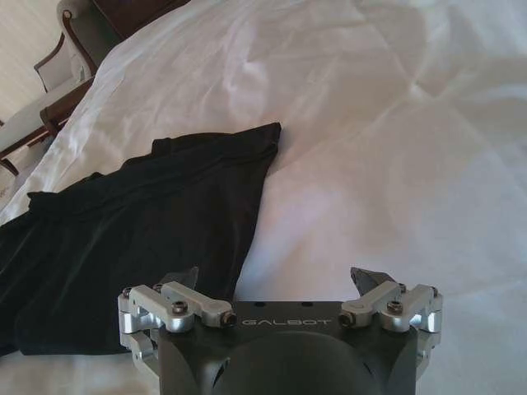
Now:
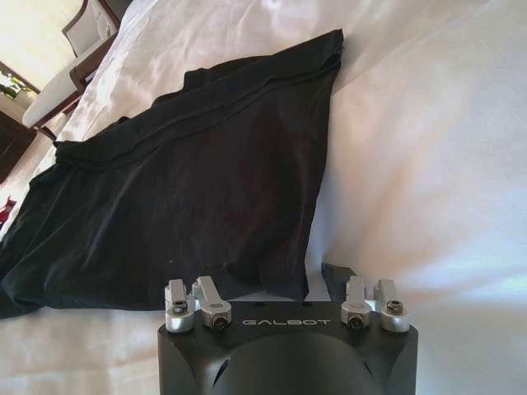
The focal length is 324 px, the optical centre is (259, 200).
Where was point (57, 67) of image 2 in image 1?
[24, 100]
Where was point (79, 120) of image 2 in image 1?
[49, 167]
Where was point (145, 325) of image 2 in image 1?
[105, 369]
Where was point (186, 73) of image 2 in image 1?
[154, 140]
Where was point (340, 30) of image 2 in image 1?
[278, 123]
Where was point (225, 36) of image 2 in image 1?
[190, 109]
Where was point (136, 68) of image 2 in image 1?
[109, 124]
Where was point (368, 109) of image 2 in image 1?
[290, 195]
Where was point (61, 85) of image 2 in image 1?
[28, 120]
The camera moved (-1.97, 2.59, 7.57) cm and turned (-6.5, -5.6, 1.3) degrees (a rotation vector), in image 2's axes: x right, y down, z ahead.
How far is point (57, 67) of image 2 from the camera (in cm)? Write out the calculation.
Match in image 1: (24, 100)
Lens distortion: small
Corrected for the turn = (24, 100) rotated by (6.5, 5.6, -1.3) degrees = (59, 71)
Disparity in y = 71 - 67 = 4 px, too small to triangulate
Depth: about 371.1 cm
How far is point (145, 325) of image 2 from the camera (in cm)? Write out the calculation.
Match in image 1: (105, 369)
Lens distortion: small
Corrected for the turn = (105, 369) rotated by (6.5, 5.6, -1.3) degrees = (152, 322)
Disparity in x = 152 - 145 = 7 px, too small to triangulate
Depth: about 26.6 cm
